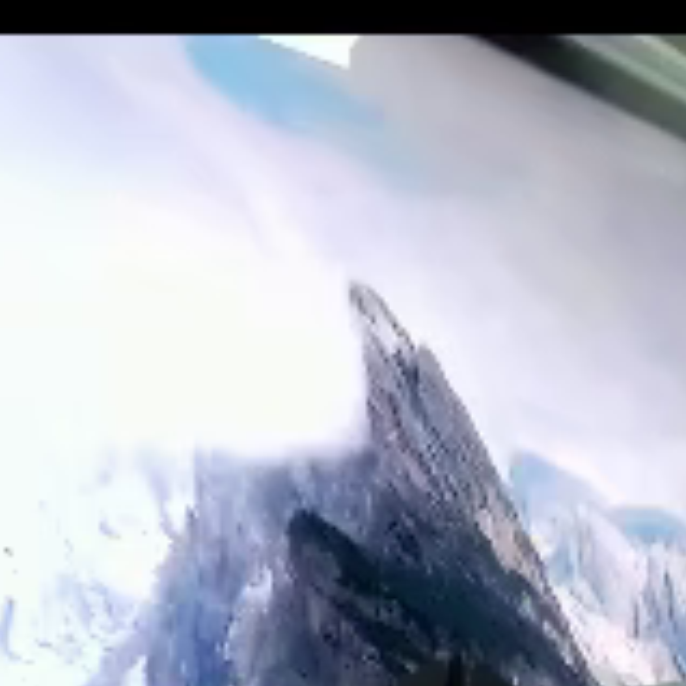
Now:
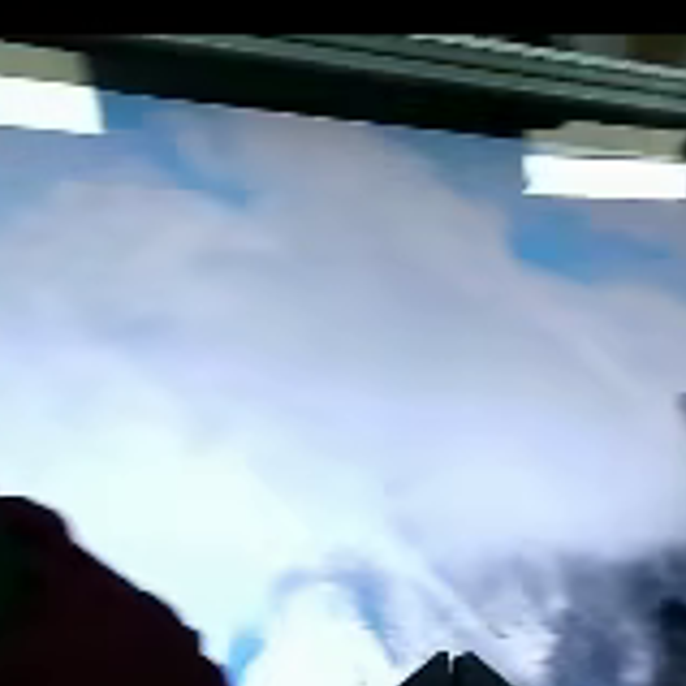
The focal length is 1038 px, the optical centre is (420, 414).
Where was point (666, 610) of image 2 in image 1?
[299, 524]
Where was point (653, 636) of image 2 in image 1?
[281, 550]
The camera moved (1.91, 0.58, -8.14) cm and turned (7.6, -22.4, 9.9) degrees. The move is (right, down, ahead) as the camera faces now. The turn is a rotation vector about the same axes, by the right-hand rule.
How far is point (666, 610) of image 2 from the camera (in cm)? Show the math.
Same point in image 1: (299, 524)
Lens distortion: small
Corrected for the turn = (299, 524) rotated by (-7.6, 22.4, -9.9) degrees = (749, 658)
Shift in x = 749 − 666 = 83 px
Pixels from centre = 749 − 420 = 329 px
Depth = (focal length × move right − pixels from centre × move ahead) / shift = (1038 × 1.91 − 329 × (-8.14)) / 83 = (1982.58 − (-2678.06)) / 83 = 4660.64 / 83 = 56.2 cm
